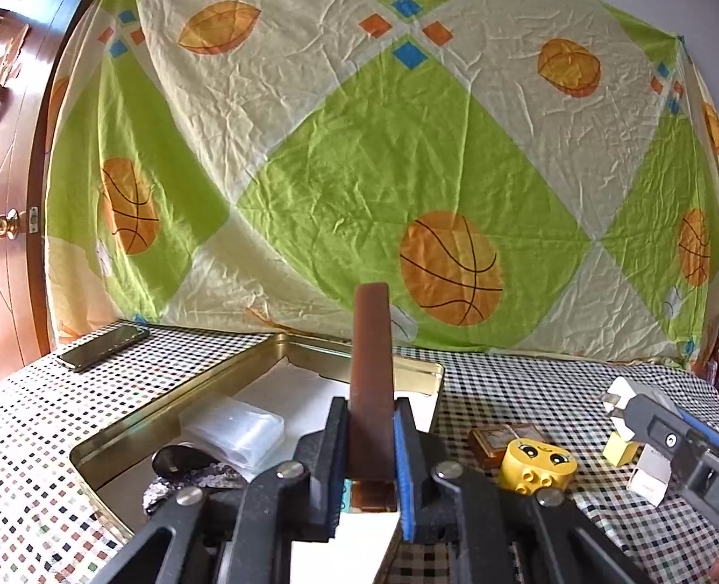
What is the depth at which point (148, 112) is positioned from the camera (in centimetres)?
39.8

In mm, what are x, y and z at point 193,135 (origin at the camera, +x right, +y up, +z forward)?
(-246, 238, 407)

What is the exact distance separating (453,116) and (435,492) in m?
0.45

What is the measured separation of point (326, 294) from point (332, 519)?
1.355ft

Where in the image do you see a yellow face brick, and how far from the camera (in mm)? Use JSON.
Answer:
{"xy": [538, 465], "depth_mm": 194}

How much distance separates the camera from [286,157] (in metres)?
0.41

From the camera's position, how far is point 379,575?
0.10 meters

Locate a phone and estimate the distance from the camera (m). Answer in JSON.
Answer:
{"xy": [102, 347], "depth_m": 0.368}

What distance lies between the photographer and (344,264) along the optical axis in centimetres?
44.8

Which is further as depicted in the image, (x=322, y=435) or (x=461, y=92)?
(x=461, y=92)

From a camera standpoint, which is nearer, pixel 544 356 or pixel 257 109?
pixel 257 109

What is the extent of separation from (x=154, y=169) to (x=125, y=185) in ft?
0.20

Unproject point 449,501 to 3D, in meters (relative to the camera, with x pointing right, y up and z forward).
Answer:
(0.022, -0.051, 0.067)

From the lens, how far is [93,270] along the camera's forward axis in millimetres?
465

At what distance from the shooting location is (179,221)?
440 mm

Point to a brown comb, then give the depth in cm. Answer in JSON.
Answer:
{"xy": [372, 376], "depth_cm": 12.0}

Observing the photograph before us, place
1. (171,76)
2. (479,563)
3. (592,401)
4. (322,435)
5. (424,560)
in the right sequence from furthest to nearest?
(171,76) → (592,401) → (424,560) → (322,435) → (479,563)

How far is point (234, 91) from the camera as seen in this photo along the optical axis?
38.7 centimetres

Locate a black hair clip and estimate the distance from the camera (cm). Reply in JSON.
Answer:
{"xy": [186, 473], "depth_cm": 16.0}

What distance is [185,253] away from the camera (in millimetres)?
453

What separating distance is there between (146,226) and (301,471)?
51.1 centimetres

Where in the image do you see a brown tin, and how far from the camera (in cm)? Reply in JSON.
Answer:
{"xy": [492, 438], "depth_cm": 25.2}

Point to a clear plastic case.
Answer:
(234,430)
